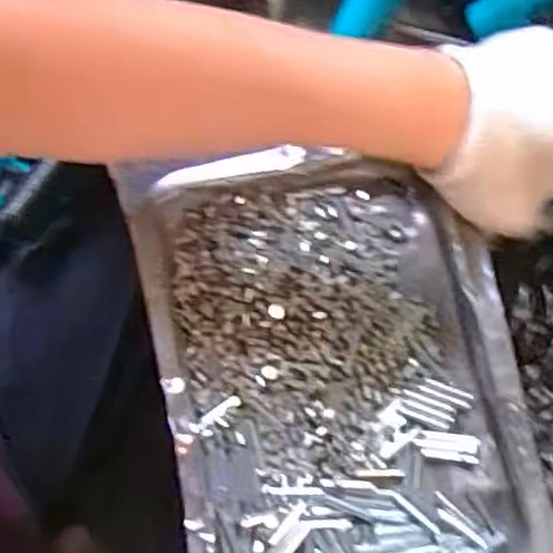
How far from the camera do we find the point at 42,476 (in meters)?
0.59

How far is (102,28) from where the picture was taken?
1.137 ft

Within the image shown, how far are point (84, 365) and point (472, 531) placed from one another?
31.4cm

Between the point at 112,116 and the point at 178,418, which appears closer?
the point at 112,116

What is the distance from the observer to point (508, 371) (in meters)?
0.40

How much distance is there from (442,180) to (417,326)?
0.09 meters

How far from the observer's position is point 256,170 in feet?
1.46

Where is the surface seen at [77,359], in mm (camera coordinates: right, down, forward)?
(-151, 63, 580)

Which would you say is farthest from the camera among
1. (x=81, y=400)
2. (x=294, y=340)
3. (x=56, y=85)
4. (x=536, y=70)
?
(x=81, y=400)

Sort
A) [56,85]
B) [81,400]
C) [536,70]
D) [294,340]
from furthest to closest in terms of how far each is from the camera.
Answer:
[81,400] → [294,340] → [536,70] → [56,85]

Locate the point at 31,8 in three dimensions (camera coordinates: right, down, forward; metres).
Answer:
(-0.109, -0.119, 0.347)

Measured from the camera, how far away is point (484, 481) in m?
0.41

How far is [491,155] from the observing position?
36.5cm

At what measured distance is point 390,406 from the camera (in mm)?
425

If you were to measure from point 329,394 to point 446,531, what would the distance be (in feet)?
0.31

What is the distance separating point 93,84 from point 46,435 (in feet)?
1.07

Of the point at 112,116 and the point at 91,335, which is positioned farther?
the point at 91,335

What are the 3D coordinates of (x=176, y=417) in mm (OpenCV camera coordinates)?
(-52, 74, 401)

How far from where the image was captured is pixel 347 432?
0.42m

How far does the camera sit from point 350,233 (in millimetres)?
452

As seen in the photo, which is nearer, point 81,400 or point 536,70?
point 536,70

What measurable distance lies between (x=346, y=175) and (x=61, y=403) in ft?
0.93

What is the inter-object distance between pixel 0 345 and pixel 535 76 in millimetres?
416
